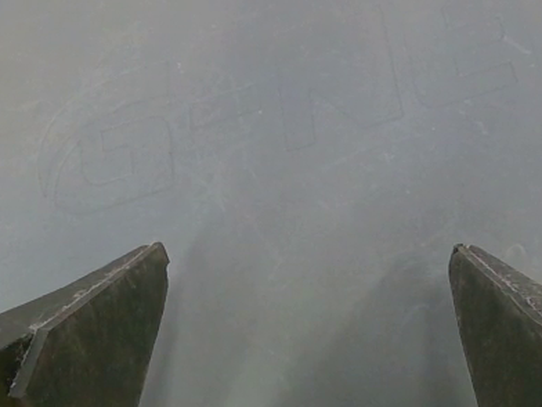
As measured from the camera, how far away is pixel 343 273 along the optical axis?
168mm

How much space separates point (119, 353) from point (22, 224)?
0.082m

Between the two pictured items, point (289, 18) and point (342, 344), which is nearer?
point (342, 344)

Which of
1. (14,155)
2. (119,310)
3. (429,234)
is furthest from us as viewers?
(14,155)

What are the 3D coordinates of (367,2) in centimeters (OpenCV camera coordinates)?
(3.6, -7.6, 19.9)

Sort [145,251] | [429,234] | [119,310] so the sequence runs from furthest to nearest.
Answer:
1. [429,234]
2. [145,251]
3. [119,310]

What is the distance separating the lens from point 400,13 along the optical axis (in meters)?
0.196

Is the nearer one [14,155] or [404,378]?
[404,378]

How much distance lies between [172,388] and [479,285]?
0.095m

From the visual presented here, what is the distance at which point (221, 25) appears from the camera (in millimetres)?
202

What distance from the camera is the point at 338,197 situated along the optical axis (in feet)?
0.578

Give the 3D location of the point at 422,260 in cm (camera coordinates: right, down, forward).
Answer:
(4.8, 1.8, 16.6)

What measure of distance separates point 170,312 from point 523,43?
153 mm

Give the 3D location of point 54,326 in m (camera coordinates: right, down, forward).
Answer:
(-0.036, 0.021, 0.096)

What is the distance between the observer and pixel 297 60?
0.194 metres

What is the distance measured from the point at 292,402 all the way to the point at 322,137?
0.278ft

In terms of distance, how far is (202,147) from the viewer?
18.7cm

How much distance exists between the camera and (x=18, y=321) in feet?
0.321

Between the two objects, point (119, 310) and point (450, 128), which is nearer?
point (119, 310)

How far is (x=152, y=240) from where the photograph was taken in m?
0.179

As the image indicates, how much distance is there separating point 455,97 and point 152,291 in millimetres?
118

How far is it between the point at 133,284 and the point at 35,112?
0.098 metres

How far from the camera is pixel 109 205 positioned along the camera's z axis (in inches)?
7.25
